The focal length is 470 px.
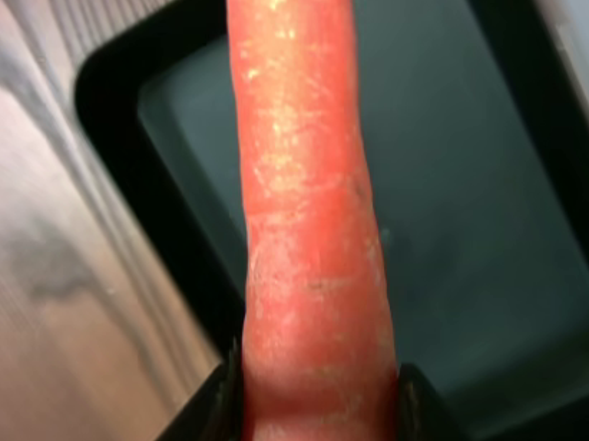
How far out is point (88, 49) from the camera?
232mm

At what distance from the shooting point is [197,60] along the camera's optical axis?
226mm

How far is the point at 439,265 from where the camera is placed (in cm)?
23.0

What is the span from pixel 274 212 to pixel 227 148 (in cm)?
16.1

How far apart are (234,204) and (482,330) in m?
0.14

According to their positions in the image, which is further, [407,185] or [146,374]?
[146,374]

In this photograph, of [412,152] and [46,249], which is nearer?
[412,152]

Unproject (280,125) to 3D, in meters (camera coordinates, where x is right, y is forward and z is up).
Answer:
(-0.002, 0.077, 0.016)

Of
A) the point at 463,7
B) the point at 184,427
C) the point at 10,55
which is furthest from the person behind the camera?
the point at 10,55

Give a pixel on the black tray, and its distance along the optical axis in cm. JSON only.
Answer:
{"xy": [492, 252], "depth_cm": 22.6}

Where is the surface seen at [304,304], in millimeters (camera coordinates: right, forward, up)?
(2, 74, -13)

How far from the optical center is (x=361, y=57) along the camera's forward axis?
0.22 metres

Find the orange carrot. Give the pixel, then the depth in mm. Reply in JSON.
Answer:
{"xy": [308, 211], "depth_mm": 76}

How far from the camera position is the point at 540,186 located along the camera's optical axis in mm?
217

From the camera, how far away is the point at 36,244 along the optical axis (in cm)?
25.6

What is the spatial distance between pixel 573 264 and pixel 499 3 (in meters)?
0.13

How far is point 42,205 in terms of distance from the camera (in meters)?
0.25

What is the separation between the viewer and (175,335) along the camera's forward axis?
25.5 centimetres

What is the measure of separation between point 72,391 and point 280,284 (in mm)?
244
